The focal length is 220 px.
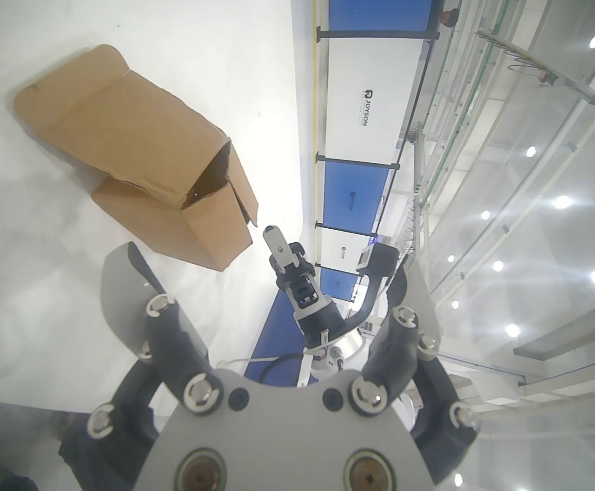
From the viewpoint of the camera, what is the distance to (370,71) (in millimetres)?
2284

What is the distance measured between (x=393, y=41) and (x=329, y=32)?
68.0 centimetres

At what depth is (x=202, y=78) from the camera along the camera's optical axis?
9.08 inches

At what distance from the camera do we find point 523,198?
143.68 inches

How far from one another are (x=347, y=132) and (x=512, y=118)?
367.2 centimetres

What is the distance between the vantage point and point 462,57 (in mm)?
3665

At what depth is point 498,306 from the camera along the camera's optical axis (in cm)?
450.6

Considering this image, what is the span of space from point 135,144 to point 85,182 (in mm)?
59

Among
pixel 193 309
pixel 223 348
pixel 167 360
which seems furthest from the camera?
pixel 223 348

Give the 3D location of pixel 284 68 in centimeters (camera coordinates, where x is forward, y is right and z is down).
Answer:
(39.8, -0.9, -32.6)

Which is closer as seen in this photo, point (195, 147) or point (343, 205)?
point (195, 147)

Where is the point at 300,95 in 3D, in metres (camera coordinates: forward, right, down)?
(2.241, 0.124, -1.535)

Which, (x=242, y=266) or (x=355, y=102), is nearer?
(x=242, y=266)

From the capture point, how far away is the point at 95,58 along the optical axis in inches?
4.92

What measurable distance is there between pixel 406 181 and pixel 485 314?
3.499 metres

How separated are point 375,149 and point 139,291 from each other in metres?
3.283

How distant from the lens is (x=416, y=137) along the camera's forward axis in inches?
177.59

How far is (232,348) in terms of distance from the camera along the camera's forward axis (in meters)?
0.458

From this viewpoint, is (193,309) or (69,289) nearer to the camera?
(69,289)

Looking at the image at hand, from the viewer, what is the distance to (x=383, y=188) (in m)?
3.239

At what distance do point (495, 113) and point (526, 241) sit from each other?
2.529 meters

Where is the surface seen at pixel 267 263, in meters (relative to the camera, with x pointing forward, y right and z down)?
(0.547, -0.052, 0.045)

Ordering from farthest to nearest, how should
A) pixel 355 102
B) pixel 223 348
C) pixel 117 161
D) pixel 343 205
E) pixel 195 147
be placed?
pixel 343 205 → pixel 355 102 → pixel 223 348 → pixel 195 147 → pixel 117 161
